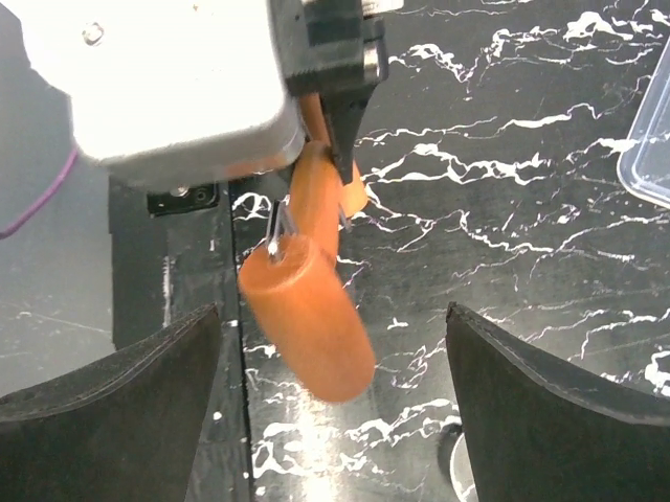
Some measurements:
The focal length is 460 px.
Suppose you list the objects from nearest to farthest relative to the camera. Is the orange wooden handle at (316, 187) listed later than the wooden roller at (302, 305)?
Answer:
Yes
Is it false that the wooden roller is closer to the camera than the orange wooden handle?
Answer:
No
